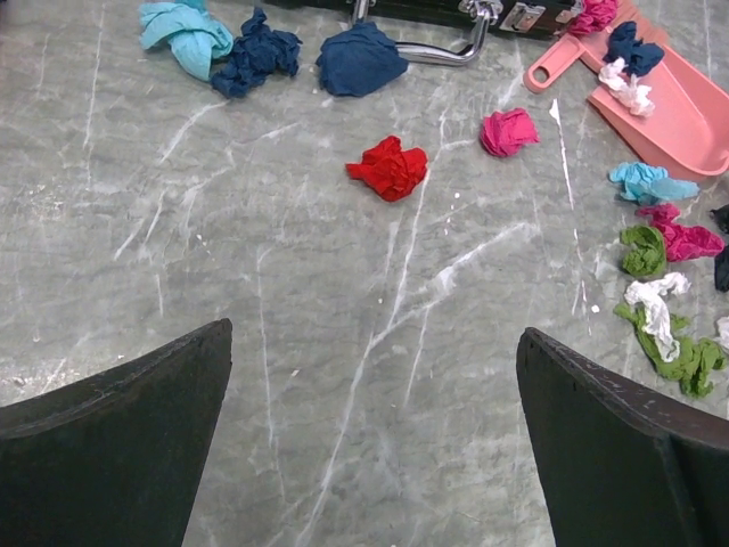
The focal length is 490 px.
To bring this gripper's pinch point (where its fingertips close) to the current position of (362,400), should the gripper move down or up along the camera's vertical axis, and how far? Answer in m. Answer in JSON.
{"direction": "down", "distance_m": 0.048}

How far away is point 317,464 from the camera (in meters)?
0.240

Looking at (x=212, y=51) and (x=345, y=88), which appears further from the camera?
(x=345, y=88)

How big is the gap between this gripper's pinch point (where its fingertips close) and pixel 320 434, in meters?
0.116

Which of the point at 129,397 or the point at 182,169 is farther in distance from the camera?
the point at 182,169

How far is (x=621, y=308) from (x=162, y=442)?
329 mm

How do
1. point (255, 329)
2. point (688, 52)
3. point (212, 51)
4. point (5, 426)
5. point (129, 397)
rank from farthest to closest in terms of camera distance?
1. point (688, 52)
2. point (212, 51)
3. point (255, 329)
4. point (129, 397)
5. point (5, 426)

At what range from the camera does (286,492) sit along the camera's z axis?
0.231 meters

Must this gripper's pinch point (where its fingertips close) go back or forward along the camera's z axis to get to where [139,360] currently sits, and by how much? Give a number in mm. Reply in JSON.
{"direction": "back", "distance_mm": 37}

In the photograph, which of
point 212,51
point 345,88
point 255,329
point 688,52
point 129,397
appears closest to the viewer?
point 129,397

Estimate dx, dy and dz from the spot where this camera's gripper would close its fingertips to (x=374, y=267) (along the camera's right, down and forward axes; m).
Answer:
(0.003, -0.022, 0.135)

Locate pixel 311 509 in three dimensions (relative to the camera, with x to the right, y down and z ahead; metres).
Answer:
(-0.025, 0.112, 0.233)

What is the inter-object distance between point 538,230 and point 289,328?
191mm

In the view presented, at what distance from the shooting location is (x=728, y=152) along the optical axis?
1.347ft

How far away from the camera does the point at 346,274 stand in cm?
27.7

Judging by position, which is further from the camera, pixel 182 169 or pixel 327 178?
pixel 327 178

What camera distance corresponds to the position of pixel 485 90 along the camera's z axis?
0.364 meters

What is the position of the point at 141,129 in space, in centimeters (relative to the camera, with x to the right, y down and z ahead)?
(-11.5, -7.4, 26.0)

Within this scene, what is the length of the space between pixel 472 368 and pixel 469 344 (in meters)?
0.014

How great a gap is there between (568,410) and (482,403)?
18.9cm

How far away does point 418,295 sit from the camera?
11.38 inches

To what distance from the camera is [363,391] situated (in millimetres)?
260

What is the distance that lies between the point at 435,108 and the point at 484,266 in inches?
4.57

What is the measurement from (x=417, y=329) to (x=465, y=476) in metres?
0.084

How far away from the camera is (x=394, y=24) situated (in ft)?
1.146

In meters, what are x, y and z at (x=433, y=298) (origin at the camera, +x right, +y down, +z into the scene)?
(0.042, 0.015, 0.292)

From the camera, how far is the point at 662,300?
1.200 feet
